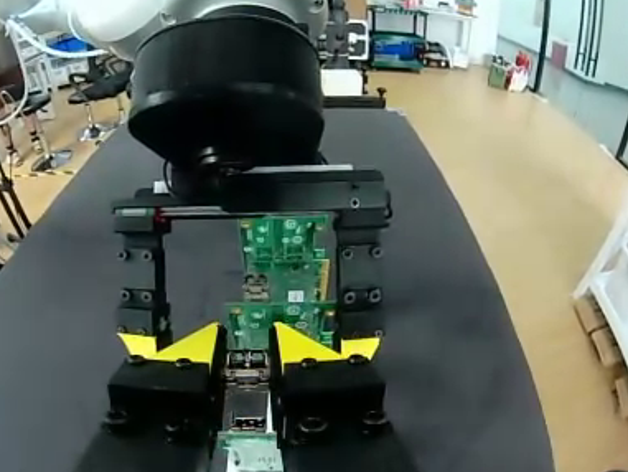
depth check: the spot at (500, 243) vs the spot at (65, 174), which is farther The spot at (65, 174).
Along the viewing direction, how far away is the spot at (17, 253)? 0.39 m.
How far does the spot at (281, 40) lie from the point of view of this shot? 0.09 m.
How far would I have to move to get from the spot at (500, 243) to the spot at (281, 40) in a straight line? 1.67 m.
From the camera's point of view, is the spot at (429, 149) more than 5 m away? Answer yes or no. No.
Which sits further from the lens, the spot at (4, 137) or the spot at (409, 27)? The spot at (409, 27).
